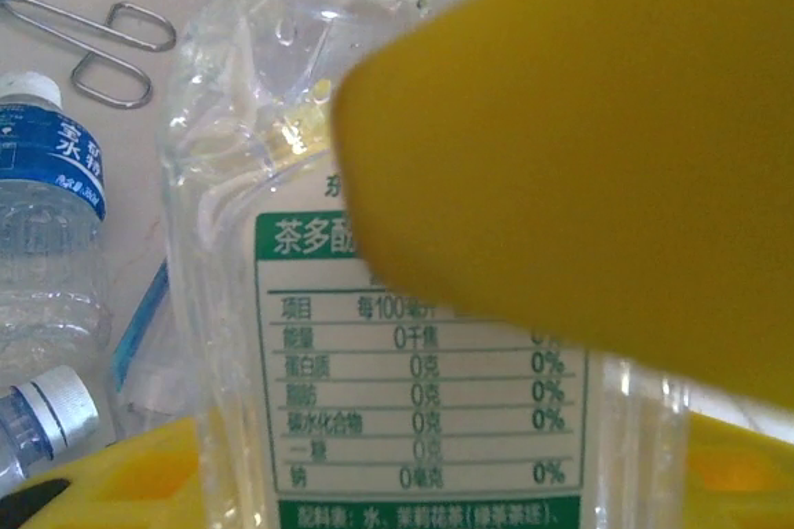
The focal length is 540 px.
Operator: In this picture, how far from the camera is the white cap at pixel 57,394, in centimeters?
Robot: Roughly 21 cm from the viewpoint.
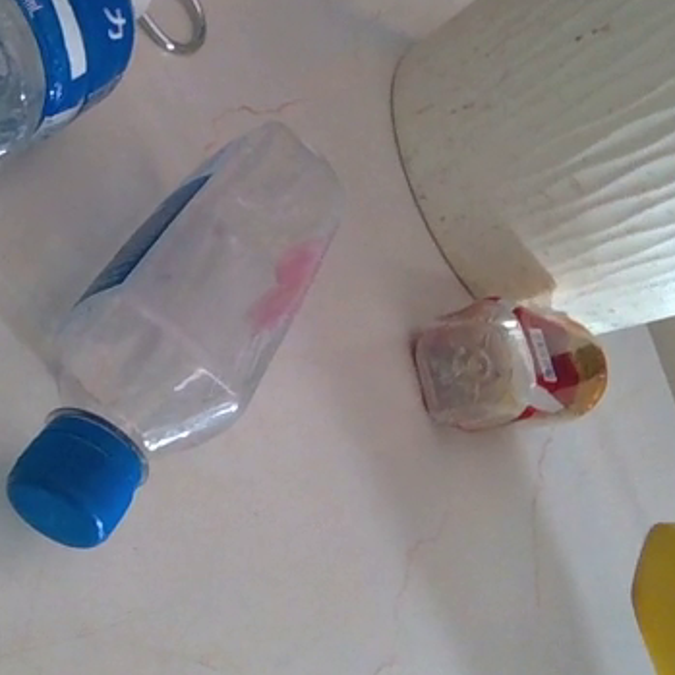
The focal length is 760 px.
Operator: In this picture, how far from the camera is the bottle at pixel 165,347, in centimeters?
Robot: Roughly 21 cm from the viewpoint.
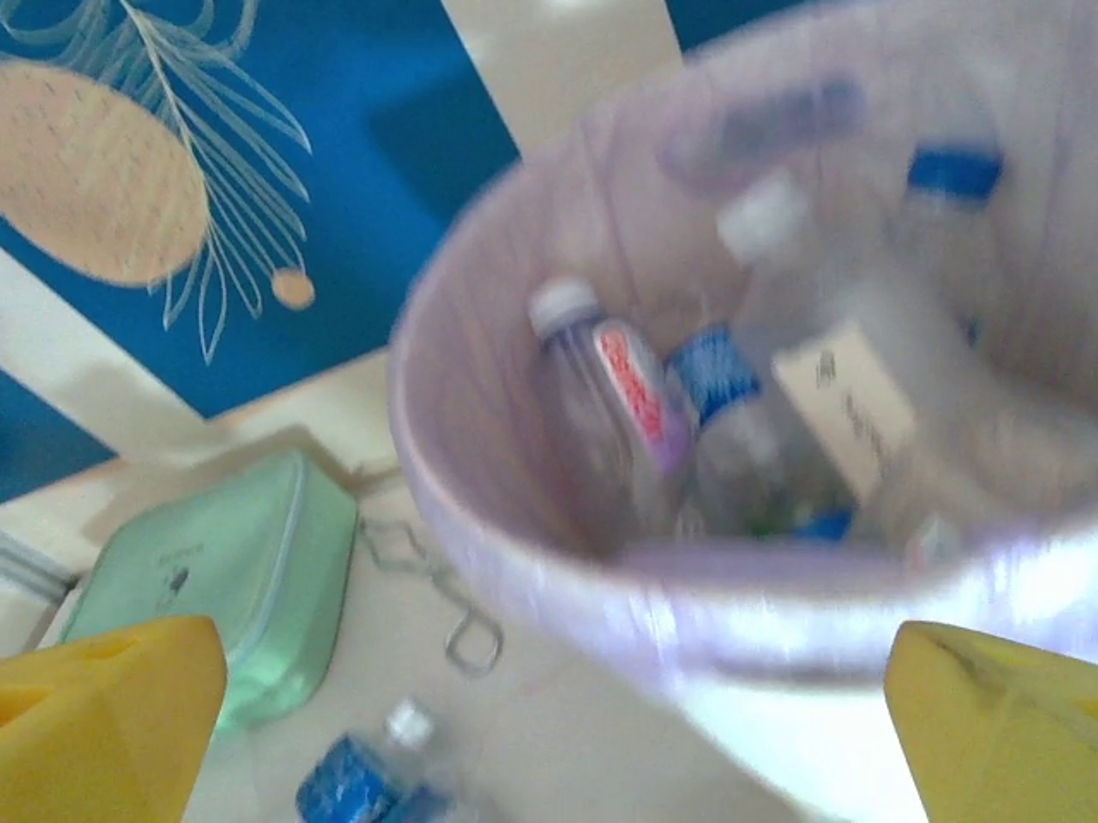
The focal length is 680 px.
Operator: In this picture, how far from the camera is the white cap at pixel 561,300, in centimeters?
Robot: Roughly 29 cm from the viewpoint.
